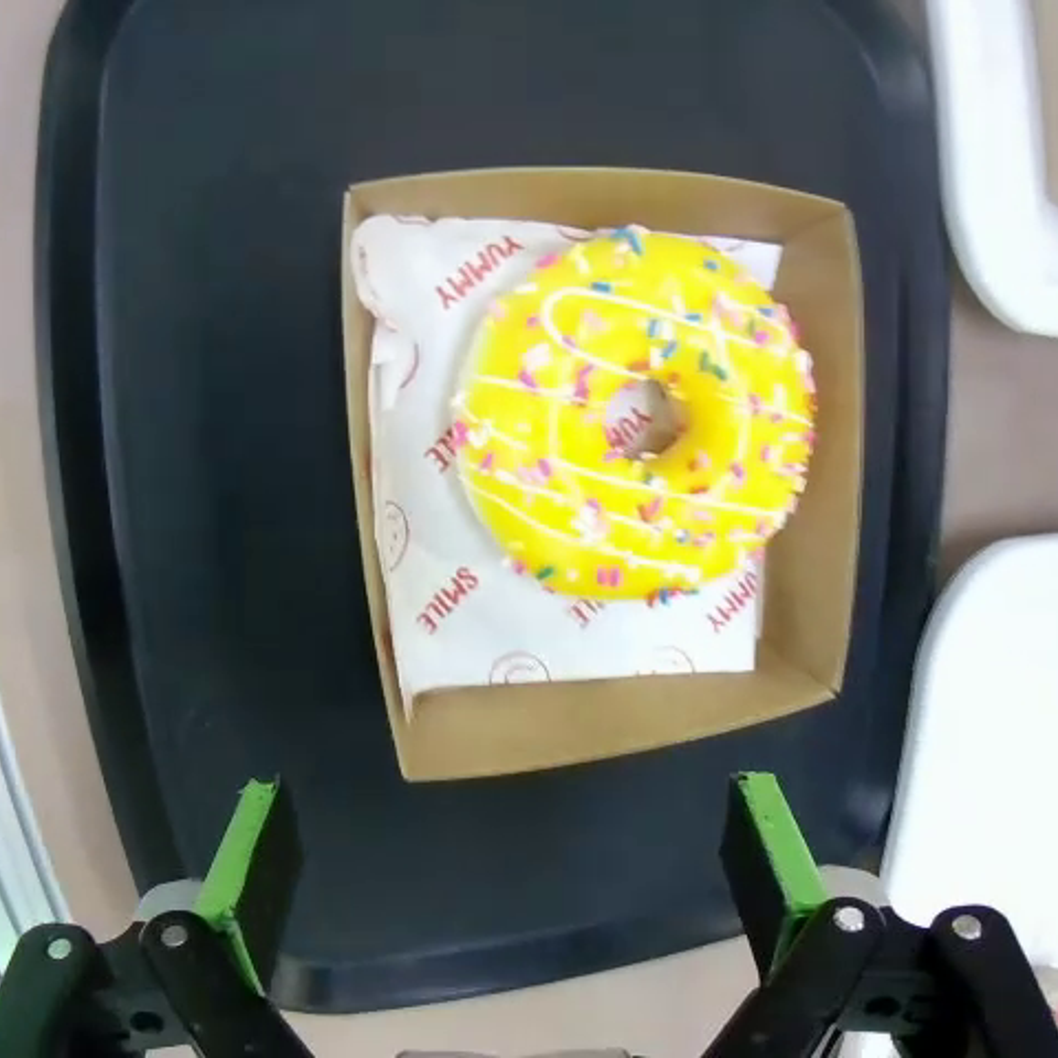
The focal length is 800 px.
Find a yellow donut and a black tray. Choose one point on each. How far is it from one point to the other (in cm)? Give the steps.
Yellow donut: at (633, 307), depth ~ 17.6 cm
Black tray: at (212, 126), depth ~ 17.5 cm
Difference across the image ~ 12.1 cm
Depth difference = 17.6 - 17.5 = 0.1 cm
Straight-line distance = sqrt(difference across the image**2 + depth difference**2) = sqrt(12.1**2 + 0.1**2) = 12.1 cm
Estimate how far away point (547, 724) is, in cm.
21.3
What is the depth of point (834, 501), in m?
0.217
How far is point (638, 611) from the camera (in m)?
0.228
